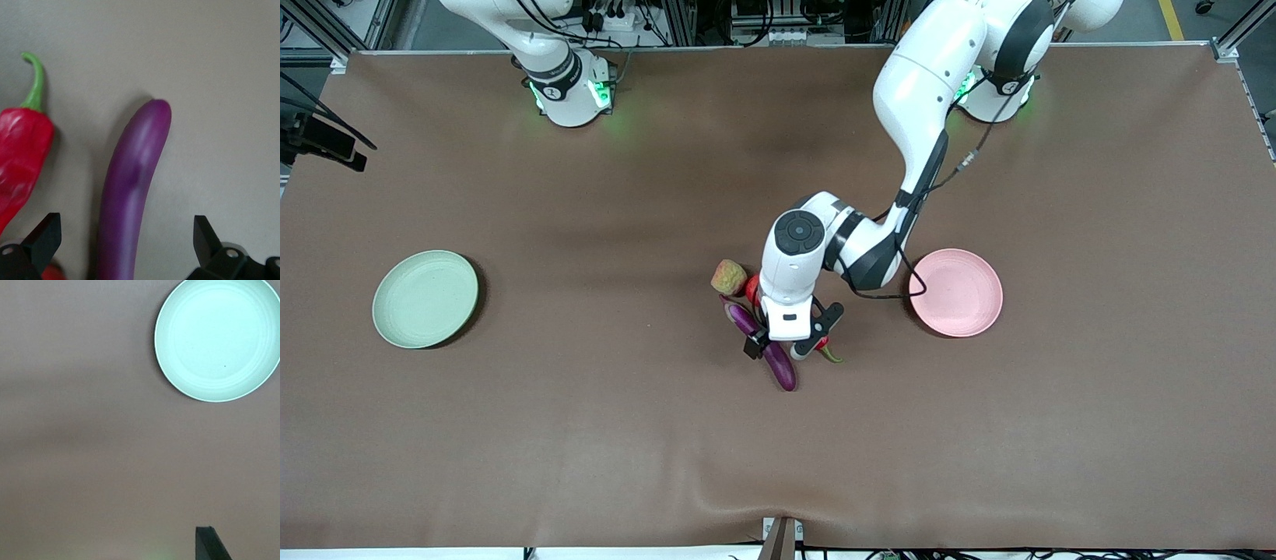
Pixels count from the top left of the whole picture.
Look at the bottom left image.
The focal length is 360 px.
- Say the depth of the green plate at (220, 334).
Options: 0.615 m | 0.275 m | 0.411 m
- 0.615 m
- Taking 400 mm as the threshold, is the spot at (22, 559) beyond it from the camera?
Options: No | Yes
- Yes
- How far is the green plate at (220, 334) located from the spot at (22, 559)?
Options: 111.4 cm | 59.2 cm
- 59.2 cm
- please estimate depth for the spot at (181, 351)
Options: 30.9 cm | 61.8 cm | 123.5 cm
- 61.8 cm
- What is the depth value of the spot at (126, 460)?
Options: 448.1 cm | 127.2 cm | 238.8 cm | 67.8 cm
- 67.8 cm
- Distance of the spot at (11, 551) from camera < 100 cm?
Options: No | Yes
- Yes
